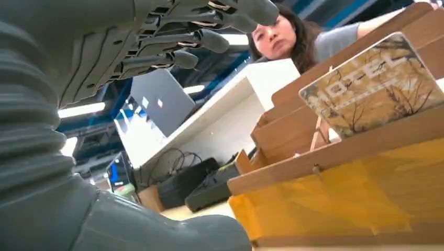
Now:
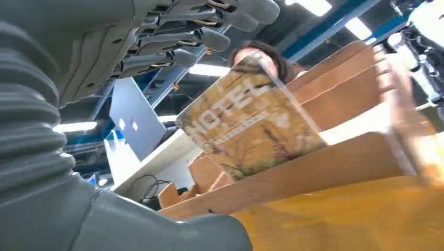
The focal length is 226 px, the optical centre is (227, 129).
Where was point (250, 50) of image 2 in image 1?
hidden
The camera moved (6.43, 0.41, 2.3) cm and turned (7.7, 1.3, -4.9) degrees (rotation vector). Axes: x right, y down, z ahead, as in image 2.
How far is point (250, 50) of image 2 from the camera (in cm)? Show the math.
Same point in image 1: hidden, so can't triangulate
Depth ≈ 78.5 cm
